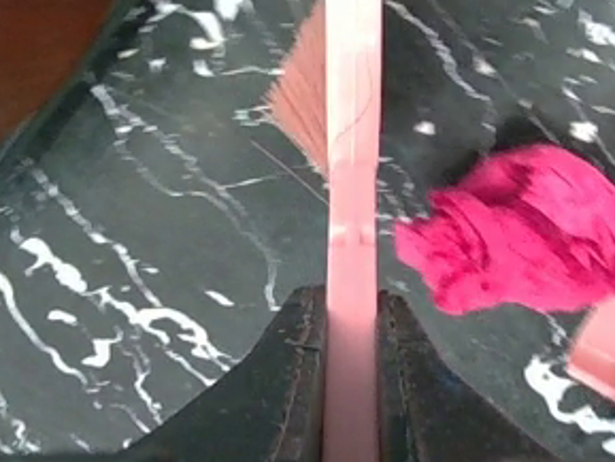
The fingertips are 12.5 cm off the table.
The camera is 25.2 cm above the table.
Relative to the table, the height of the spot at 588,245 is 2.5 cm.
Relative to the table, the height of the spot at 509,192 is 1.8 cm.
